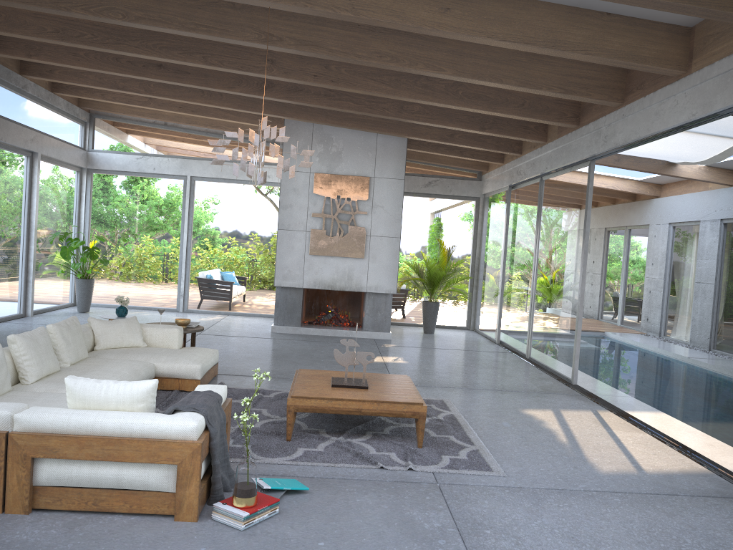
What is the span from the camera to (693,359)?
10.7m

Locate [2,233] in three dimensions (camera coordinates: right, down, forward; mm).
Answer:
(-5502, -622, 9595)

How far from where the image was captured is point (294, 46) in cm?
630

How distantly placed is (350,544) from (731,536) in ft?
7.17

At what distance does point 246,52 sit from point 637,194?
1130 centimetres

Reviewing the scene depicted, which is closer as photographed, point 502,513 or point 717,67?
point 502,513

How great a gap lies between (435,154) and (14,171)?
22.4ft

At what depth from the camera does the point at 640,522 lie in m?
3.69

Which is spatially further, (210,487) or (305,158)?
(305,158)

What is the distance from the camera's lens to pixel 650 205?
14.5 meters

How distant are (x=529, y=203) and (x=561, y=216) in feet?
4.97

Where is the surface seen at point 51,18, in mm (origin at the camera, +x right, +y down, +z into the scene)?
(-3621, -2953, 7306)

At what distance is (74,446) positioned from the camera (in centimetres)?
325

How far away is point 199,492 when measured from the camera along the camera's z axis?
3300mm

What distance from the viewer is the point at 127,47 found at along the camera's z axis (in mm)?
7356

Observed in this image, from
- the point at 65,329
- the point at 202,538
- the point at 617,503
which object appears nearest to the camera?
the point at 202,538

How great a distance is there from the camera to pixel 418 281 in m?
12.3

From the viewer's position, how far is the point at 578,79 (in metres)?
6.46

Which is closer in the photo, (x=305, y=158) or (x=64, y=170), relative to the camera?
(x=305, y=158)

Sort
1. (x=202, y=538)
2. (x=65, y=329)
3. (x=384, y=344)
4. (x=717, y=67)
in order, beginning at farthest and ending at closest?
(x=384, y=344)
(x=65, y=329)
(x=717, y=67)
(x=202, y=538)

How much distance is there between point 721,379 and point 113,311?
1027 centimetres

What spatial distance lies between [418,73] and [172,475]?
469cm

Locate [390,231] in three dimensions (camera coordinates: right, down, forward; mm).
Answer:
(399, -721, 10570)
